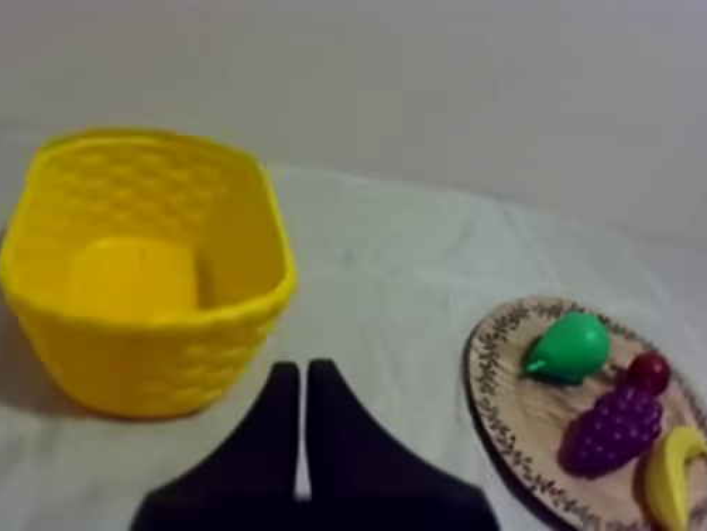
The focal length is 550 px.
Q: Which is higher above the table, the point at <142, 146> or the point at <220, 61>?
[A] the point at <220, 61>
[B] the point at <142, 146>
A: [A] the point at <220, 61>
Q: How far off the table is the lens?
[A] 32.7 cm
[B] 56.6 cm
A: [A] 32.7 cm
